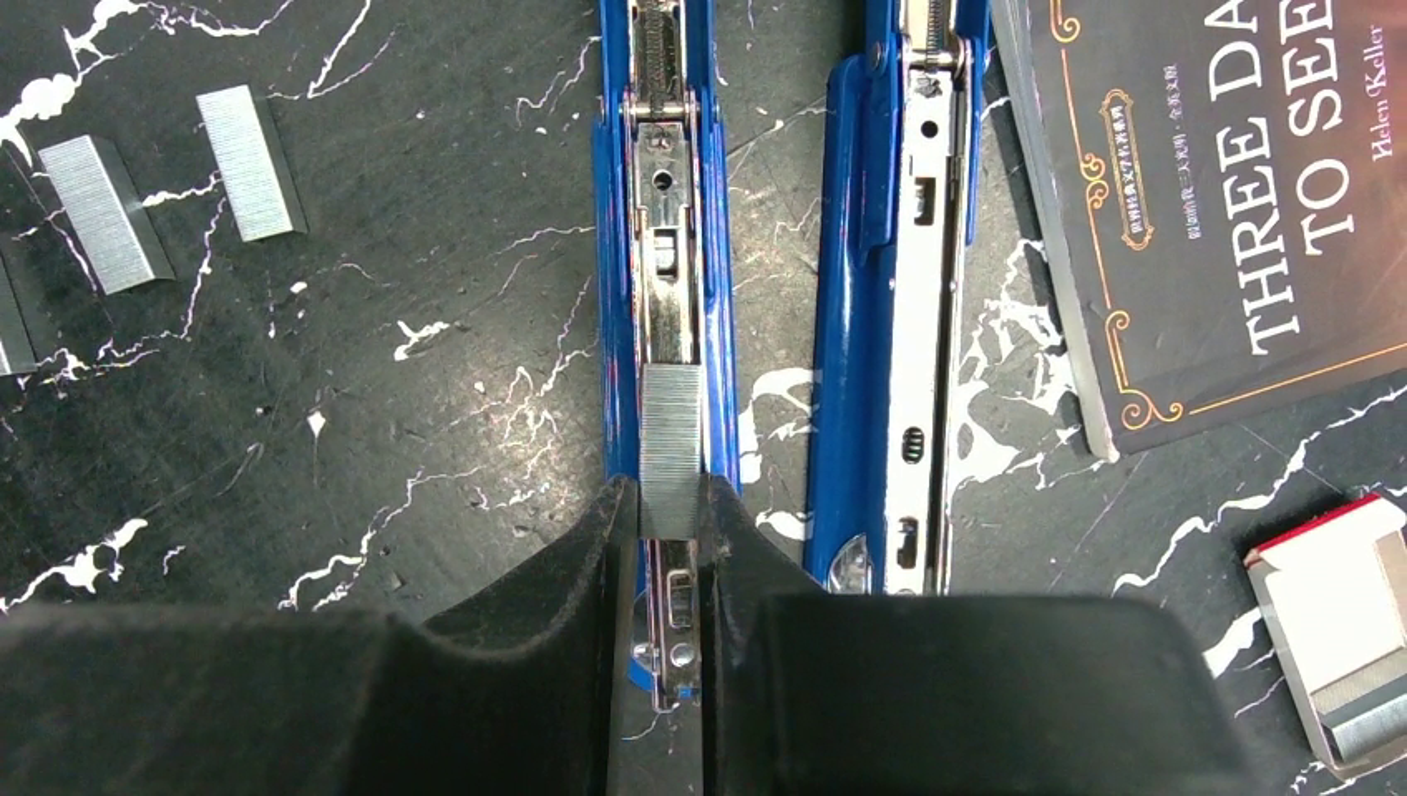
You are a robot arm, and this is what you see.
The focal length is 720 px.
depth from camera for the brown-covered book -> Roughly 175 mm.
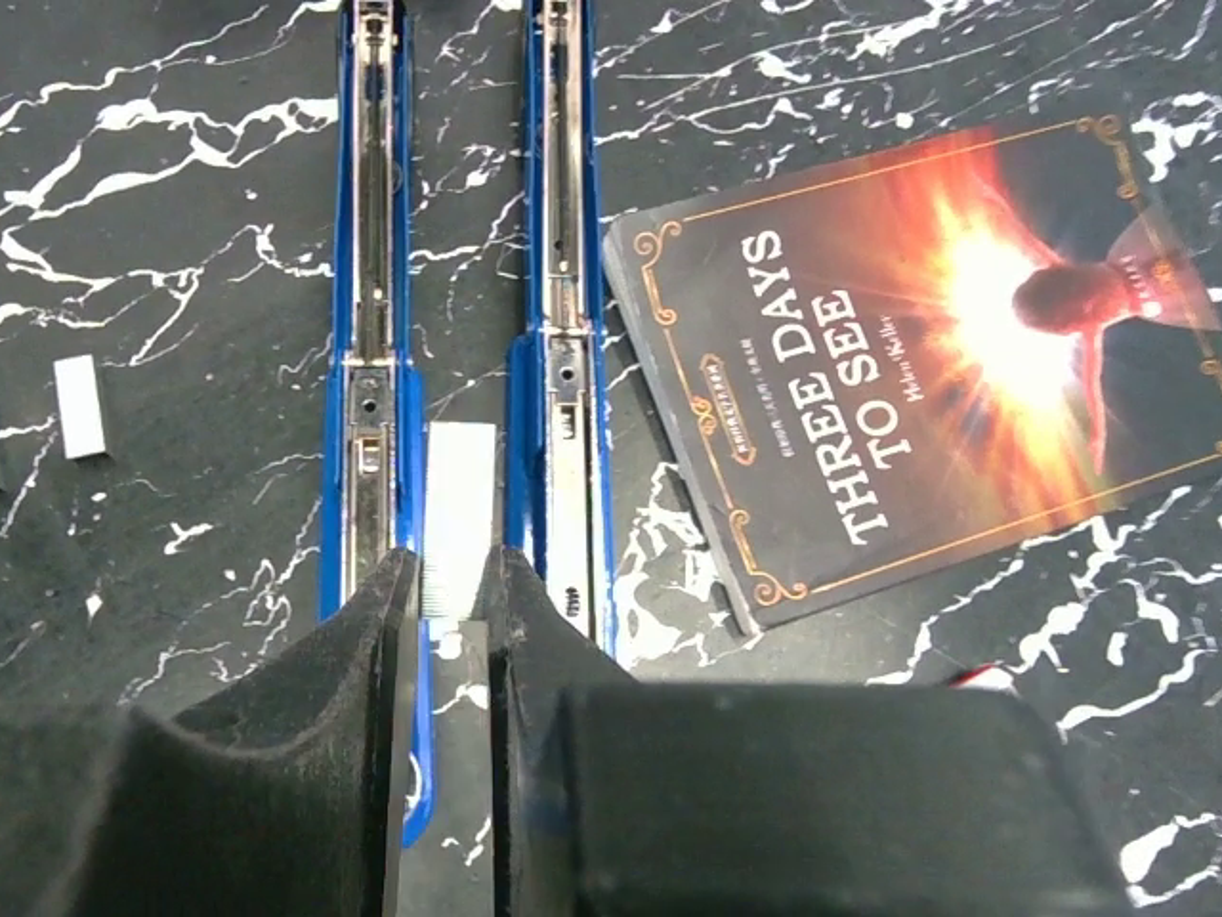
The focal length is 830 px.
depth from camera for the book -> Roughly 290 mm.
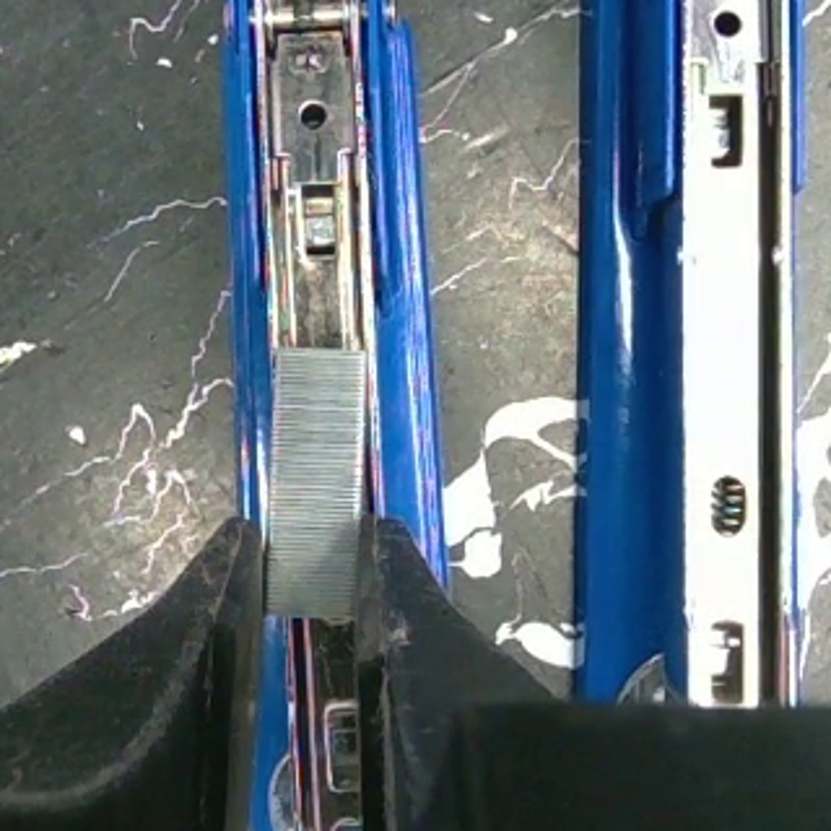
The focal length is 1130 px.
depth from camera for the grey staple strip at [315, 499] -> Roughly 150 mm.
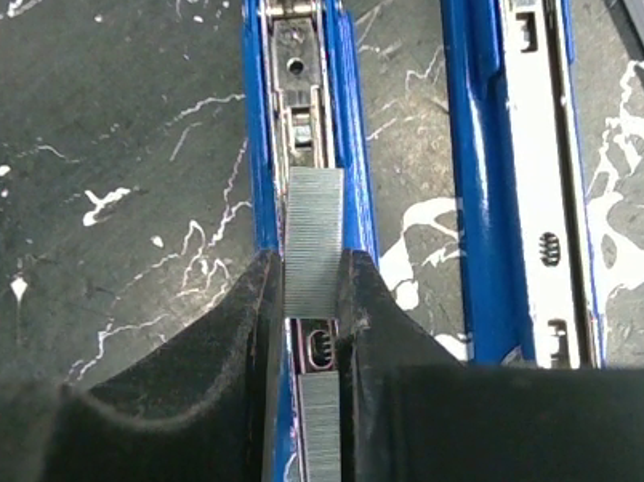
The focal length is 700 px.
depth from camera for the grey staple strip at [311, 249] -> Roughly 149 mm.
